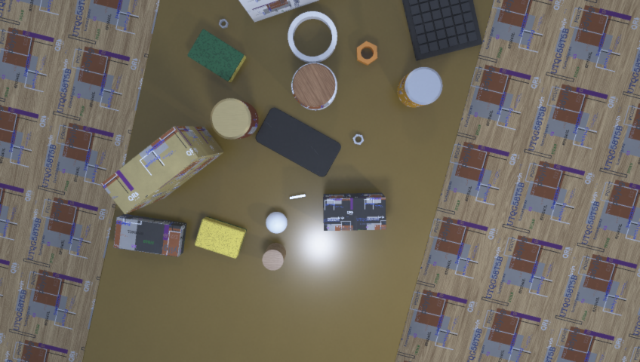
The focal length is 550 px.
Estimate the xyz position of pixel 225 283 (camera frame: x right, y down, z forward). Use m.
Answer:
(-0.195, 0.212, 1.124)

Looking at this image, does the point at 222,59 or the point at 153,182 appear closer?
the point at 153,182

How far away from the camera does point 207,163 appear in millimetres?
1076

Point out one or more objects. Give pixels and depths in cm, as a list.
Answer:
- nut [368,46]: 105.3 cm
- sponge [216,56]: 104.8 cm
- can [420,87]: 95.8 cm
- ball [276,222]: 106.6 cm

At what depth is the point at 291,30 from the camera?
1.049m

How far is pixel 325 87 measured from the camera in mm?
983

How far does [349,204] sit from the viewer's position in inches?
40.39

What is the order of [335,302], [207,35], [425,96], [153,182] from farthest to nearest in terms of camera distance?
[335,302]
[207,35]
[425,96]
[153,182]

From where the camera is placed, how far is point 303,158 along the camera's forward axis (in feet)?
3.569

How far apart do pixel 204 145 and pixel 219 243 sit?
21.3 centimetres

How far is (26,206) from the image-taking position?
1.802 meters

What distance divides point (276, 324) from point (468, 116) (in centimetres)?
97.4

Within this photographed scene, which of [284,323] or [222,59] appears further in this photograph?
[284,323]

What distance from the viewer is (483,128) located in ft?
5.734

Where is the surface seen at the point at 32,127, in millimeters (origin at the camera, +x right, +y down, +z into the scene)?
(-937, -173, 1777)

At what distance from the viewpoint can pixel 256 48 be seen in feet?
3.535

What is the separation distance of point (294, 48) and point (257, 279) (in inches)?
18.47

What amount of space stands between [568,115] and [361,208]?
104.0 cm
